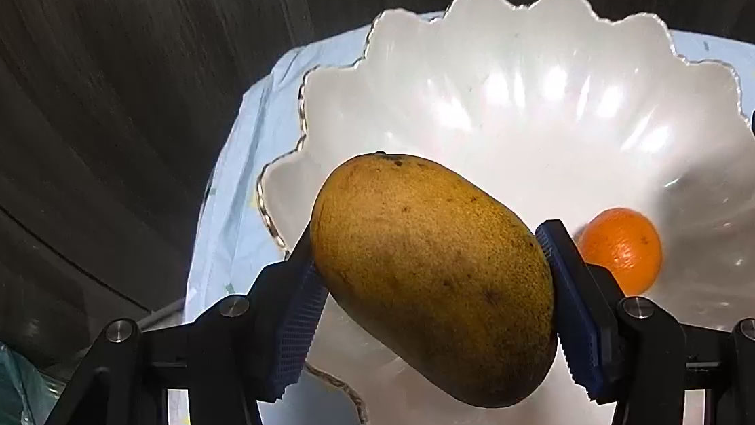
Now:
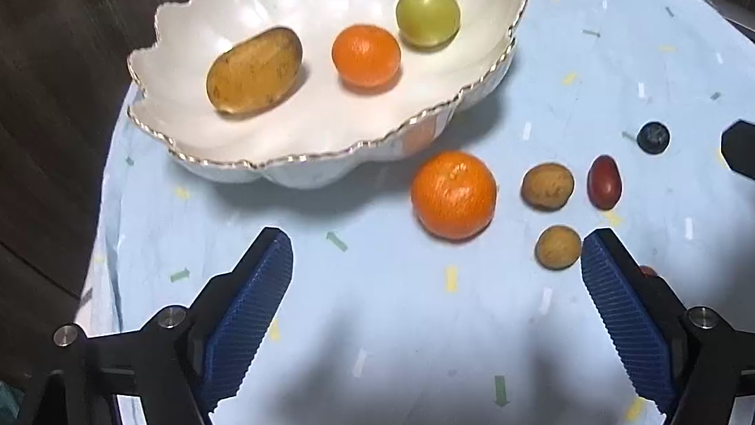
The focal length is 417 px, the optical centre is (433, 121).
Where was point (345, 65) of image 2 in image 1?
hidden
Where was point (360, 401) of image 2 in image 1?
out of view
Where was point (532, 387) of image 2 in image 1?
out of view
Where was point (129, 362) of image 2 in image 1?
on the gripper
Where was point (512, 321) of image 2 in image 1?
out of view
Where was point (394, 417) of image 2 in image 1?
out of view
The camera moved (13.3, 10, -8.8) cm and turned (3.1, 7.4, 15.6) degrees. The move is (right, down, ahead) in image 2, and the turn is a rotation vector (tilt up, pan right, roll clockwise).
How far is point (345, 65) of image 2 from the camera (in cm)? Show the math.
Same point in image 1: hidden, so can't triangulate
Depth ≈ 26.7 cm
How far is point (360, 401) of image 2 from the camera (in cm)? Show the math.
Same point in image 1: out of view, so can't triangulate
Depth ≈ 15.9 cm
